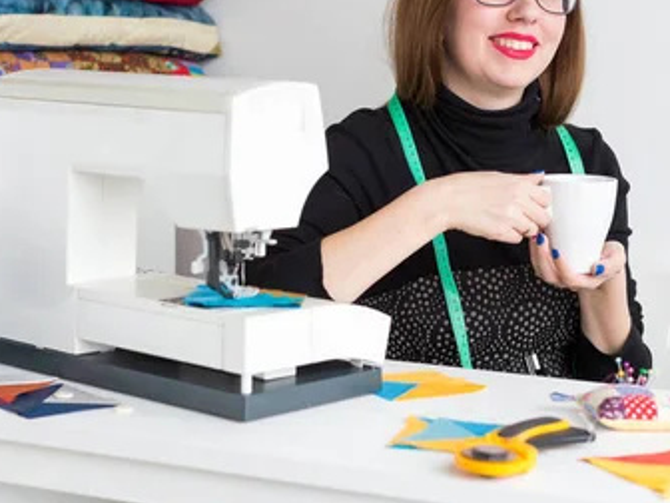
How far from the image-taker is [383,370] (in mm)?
1669

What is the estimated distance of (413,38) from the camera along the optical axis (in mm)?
2111

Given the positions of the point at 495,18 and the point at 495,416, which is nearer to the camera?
the point at 495,416

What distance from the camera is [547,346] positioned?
207 cm

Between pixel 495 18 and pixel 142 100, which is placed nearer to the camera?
pixel 142 100

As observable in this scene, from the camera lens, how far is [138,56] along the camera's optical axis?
3005mm

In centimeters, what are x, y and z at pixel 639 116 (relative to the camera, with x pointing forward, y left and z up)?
(266, -57, 25)

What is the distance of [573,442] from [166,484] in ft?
1.25

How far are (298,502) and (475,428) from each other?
20 centimetres

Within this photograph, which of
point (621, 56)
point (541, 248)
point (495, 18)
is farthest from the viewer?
point (621, 56)

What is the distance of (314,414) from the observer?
1.44m

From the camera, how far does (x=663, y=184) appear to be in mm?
2656

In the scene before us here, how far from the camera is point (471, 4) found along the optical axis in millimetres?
2043

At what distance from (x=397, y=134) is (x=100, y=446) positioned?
923mm

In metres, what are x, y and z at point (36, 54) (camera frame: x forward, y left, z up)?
(2.80, 0.57, 0.38)

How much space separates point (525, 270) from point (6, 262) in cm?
77

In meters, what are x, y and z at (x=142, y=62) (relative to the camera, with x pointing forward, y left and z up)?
(3.00, 0.40, 0.39)

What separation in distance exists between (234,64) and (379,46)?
363 millimetres

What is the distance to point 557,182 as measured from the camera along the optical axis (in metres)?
1.60

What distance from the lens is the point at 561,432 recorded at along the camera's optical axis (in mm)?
1327

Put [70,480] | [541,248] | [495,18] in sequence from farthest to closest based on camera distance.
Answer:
[495,18]
[541,248]
[70,480]

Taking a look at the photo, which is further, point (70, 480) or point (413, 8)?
point (413, 8)

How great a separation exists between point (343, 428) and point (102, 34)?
1678 mm
